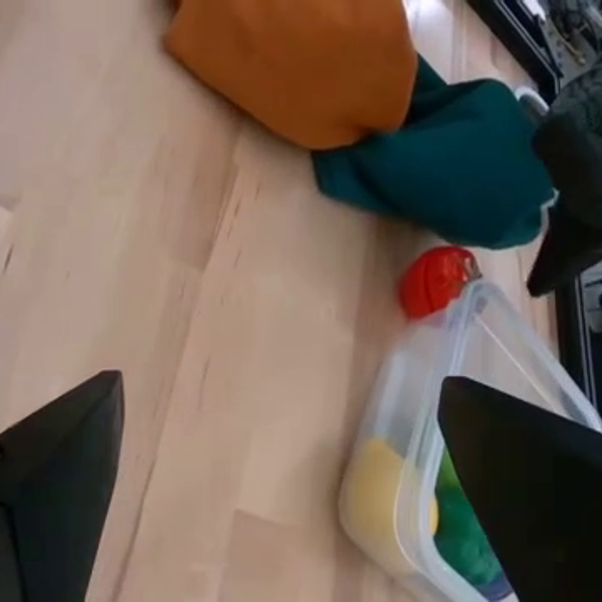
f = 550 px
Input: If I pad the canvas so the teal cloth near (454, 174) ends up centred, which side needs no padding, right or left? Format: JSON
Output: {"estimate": "left"}
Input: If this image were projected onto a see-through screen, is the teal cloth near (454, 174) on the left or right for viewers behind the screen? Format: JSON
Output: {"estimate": "left"}
